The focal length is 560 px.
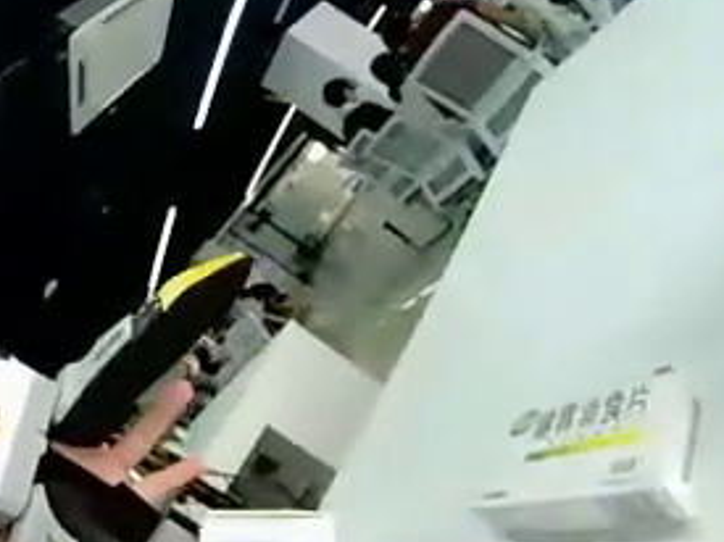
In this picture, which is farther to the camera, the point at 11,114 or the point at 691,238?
the point at 11,114

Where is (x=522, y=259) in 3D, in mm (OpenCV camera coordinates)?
(154, -17, 526)

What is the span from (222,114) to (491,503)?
5511 mm

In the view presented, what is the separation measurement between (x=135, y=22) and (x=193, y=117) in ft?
6.722

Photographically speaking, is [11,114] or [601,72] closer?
[601,72]

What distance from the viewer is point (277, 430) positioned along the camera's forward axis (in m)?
1.906

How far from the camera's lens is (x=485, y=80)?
89.93 inches

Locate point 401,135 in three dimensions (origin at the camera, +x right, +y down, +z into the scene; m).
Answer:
(0.217, -0.703, 2.835)

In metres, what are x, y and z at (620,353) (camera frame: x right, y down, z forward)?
(0.151, 0.039, 0.300)

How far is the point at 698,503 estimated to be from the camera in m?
0.182

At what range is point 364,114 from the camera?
3.202 metres

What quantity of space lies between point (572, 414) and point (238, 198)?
5.688 meters

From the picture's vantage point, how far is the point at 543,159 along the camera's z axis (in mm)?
676

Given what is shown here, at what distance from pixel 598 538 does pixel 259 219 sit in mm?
5520

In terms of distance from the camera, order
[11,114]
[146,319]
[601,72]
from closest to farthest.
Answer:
1. [146,319]
2. [601,72]
3. [11,114]

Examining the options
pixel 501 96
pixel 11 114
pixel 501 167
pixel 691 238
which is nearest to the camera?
pixel 691 238

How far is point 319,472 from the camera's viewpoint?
77.79 inches

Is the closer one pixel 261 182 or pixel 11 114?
pixel 11 114

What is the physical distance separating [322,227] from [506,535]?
529.7 centimetres

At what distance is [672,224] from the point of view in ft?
1.092

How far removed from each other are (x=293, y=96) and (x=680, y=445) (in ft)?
18.019

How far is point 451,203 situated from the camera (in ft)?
9.832

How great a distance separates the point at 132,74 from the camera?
136.72 inches
